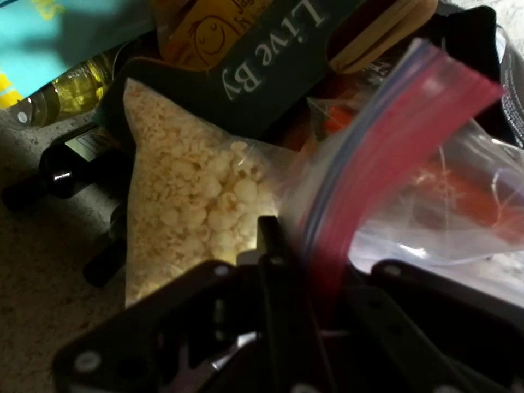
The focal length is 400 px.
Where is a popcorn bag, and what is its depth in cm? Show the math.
Pixel: (190, 202)
Opposite edges: (129, 194), (273, 193)
Size in pixels = √((273 − 129)² + (194 − 193)²) = 144 px
Physical size ≈ 9.1 cm
Depth = focal length × physical size / size in pixels = 400 × 9.1 / 144 = 25.3 cm
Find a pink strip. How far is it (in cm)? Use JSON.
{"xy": [381, 158], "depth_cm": 12.2}
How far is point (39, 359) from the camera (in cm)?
40.9
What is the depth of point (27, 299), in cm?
43.6
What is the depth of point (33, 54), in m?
0.343
